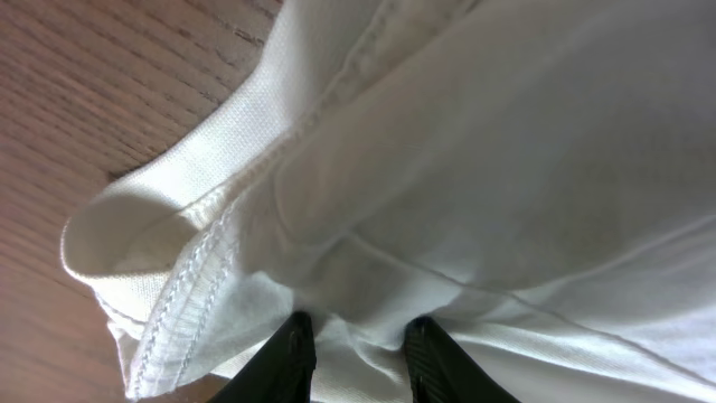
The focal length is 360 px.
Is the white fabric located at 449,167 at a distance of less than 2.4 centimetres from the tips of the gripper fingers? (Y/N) N
